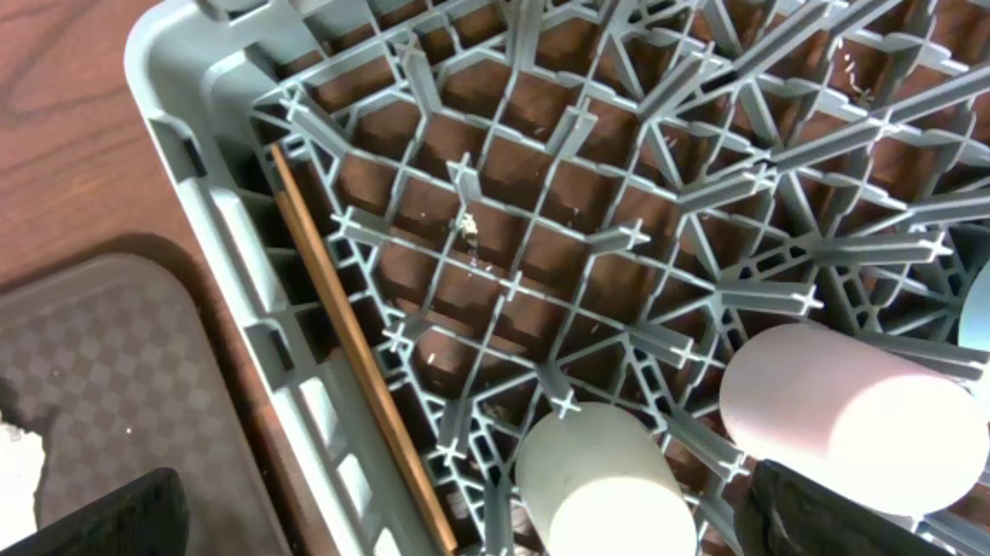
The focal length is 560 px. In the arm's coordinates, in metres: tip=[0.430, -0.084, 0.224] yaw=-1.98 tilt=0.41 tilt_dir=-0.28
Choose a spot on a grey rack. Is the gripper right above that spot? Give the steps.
Grey rack: at (824, 243)
Where the gripper would land: (478, 363)
Offset right in the picture ~ 0.179 m
Offset up in the picture ~ 0.067 m
Picture right, in the arm's axes = (cos(yaw), sin(yaw)) = (cos(-1.98), sin(-1.98)) = (-0.398, -0.917)
Picture up, in the arm's axes = (-sin(yaw), cos(yaw)) = (0.917, -0.398)
Move = offset right * picture right + offset up * picture up = 0.179 * (-0.398, -0.917) + 0.067 * (0.917, -0.398) = (-0.010, -0.191) m
Goal = tip + move = (0.430, -0.084) + (-0.010, -0.191) = (0.420, -0.275) m
Distance to move = sqrt((-0.010)**2 + (-0.191)**2) = 0.191 m
Lined up (within 0.02 m)? 0.191 >= 0.02, so no
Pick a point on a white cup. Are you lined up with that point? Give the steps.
White cup: at (595, 482)
Where the gripper would land: (478, 363)
Offset right in the picture ~ 0.048 m
Offset up in the picture ~ -0.036 m
Picture right, in the arm's axes = (cos(yaw), sin(yaw)) = (cos(-1.98), sin(-1.98)) = (-0.398, -0.917)
Picture up, in the arm's axes = (-sin(yaw), cos(yaw)) = (0.917, -0.398)
Move = offset right * picture right + offset up * picture up = 0.048 * (-0.398, -0.917) + (-0.036) * (0.917, -0.398) = (-0.052, -0.030) m
Goal = tip + move = (0.430, -0.084) + (-0.052, -0.030) = (0.378, -0.114) m
Distance to move = sqrt((-0.052)**2 + (-0.030)**2) = 0.060 m
Lined up (within 0.02 m)? 0.060 >= 0.02, so no
